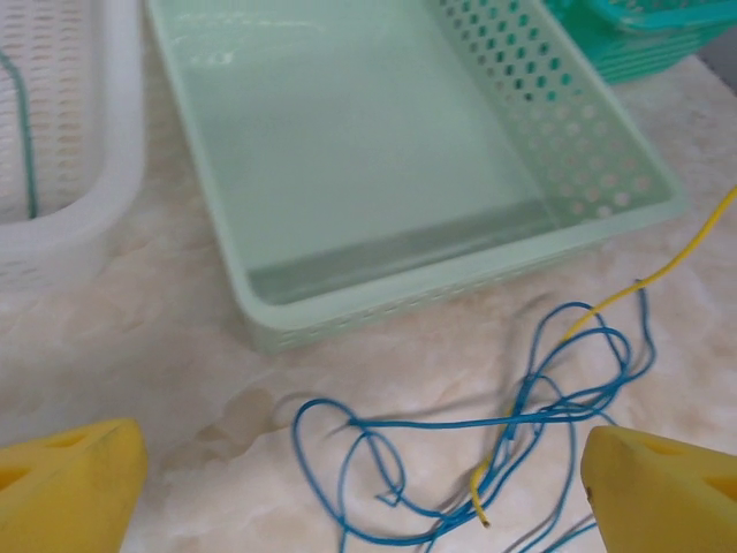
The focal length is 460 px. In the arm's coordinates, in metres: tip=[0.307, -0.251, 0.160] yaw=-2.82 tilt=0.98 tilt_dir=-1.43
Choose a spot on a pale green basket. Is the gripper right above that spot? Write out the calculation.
Pale green basket: pixel (400, 156)
Spot straight below the gripper: (286, 491)
Offset right in the image ~ 0.061 m
Offset up in the image ~ 0.221 m
Image right, in the arm's axes = (cos(yaw), sin(yaw)) = (cos(-2.82), sin(-2.82)) = (-0.949, -0.316)
Image up, in the arm's axes = (-sin(yaw), cos(yaw)) = (0.316, -0.949)
Move = offset right * image right + offset up * image up = 0.061 * (-0.949, -0.316) + 0.221 * (0.316, -0.949) = (0.012, -0.229) m
Goal = tip + move = (0.307, -0.251) + (0.012, -0.229) = (0.319, -0.480) m
Distance to move = sqrt(0.012**2 + (-0.229)**2) = 0.229 m
Lined up (within 0.02 m)? 0.229 >= 0.02, so no
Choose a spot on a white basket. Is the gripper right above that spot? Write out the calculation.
White basket: pixel (75, 48)
Spot straight below the gripper: (286, 491)
Offset right in the image ~ -0.162 m
Offset up in the image ~ 0.260 m
Image right, in the arm's axes = (cos(yaw), sin(yaw)) = (cos(-2.82), sin(-2.82)) = (-0.949, -0.316)
Image up, in the arm's axes = (-sin(yaw), cos(yaw)) = (0.316, -0.949)
Move = offset right * image right + offset up * image up = -0.162 * (-0.949, -0.316) + 0.260 * (0.316, -0.949) = (0.236, -0.196) m
Goal = tip + move = (0.307, -0.251) + (0.236, -0.196) = (0.543, -0.447) m
Distance to move = sqrt(0.236**2 + (-0.196)**2) = 0.307 m
Lined up (within 0.02 m)? 0.307 >= 0.02, so no
